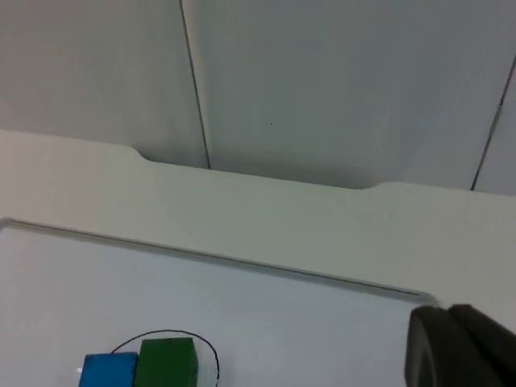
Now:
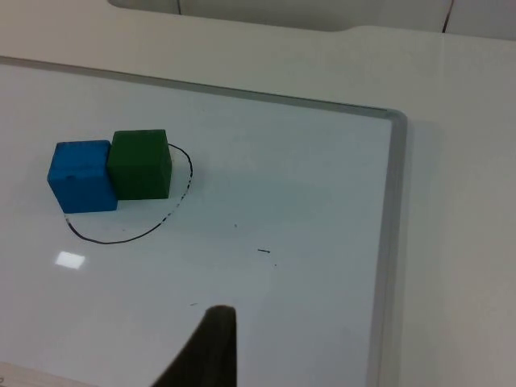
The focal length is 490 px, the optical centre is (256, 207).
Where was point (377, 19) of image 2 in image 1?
[404, 175]
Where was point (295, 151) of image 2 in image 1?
[324, 345]
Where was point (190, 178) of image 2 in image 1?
[217, 381]
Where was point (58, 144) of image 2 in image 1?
[86, 357]
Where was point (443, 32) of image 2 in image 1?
[472, 190]
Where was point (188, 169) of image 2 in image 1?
[215, 369]
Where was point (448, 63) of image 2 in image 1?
[480, 230]
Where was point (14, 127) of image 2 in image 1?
[45, 312]
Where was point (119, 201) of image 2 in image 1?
out of view
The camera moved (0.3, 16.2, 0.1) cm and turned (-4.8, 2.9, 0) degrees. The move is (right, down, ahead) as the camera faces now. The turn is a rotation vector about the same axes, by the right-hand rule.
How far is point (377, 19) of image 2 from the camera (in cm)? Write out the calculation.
In image 1: (404, 175)
Lens distortion: small
Without the rotation = (404, 175) rotated by (4.8, -2.9, 0) degrees = (379, 134)
Shift in y = 134 − 19 = 115 px
Pixels from centre = 134 − 207 = -73 px
Depth = (focal length × move down − pixels from centre × move ahead) ÷ shift = (490 × 16.2 − (-73) × 0.1) ÷ 115 = (7938 − (-7.3)) ÷ 115 = 7945.3 ÷ 115 = 69.1 cm
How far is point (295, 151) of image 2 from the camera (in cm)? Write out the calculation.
In image 1: (324, 345)
Lens distortion: small
Without the rotation = (324, 345) rotated by (4.8, -2.9, 0) degrees = (298, 301)
Shift in y = 301 − 151 = 150 px
Pixels from centre = 301 − 207 = 94 px
Depth = (focal length × move down − pixels from centre × move ahead) ÷ shift = (490 × 16.2 − 94 × 0.1) ÷ 150 = (7938 − 9.4) ÷ 150 = 7928.6 ÷ 150 = 52.9 cm
